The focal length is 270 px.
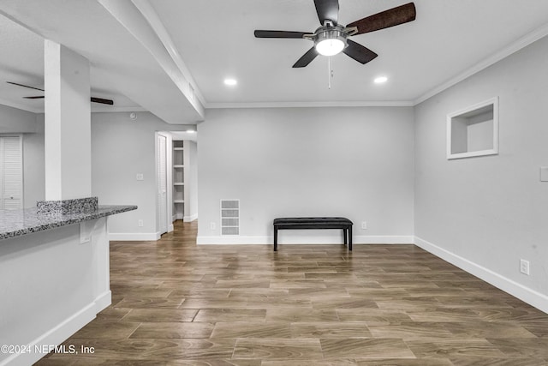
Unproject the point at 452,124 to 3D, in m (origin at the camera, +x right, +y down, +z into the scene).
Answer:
(2.41, -0.79, 3.63)

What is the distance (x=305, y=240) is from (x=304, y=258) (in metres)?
0.80

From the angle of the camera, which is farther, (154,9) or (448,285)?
(448,285)

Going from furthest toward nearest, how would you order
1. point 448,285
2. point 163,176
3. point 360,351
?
point 163,176 → point 448,285 → point 360,351

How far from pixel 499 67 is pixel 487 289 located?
7.61ft

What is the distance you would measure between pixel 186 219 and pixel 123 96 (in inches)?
147

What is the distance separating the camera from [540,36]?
2.38m

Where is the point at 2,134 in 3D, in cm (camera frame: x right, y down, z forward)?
(-496, -89, 491)

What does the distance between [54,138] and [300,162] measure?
3.41 m

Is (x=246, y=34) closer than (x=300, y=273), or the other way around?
(x=246, y=34)

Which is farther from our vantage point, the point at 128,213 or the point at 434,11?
the point at 128,213

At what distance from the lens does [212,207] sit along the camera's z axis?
469 cm

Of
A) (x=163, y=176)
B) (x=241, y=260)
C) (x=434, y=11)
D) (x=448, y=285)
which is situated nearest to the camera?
(x=434, y=11)

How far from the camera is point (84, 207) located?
2156 millimetres

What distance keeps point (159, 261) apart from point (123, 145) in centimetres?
244

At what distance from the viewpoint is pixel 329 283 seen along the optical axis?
2.92m

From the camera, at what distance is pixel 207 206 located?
4.68 m

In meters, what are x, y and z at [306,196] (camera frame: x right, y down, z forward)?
(0.57, 0.24, 4.68)

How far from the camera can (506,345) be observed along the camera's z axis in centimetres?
183

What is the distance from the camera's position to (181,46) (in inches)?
104

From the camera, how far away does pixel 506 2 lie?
2.01m

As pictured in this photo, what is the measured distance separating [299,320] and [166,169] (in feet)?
14.9

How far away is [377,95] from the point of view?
428 cm
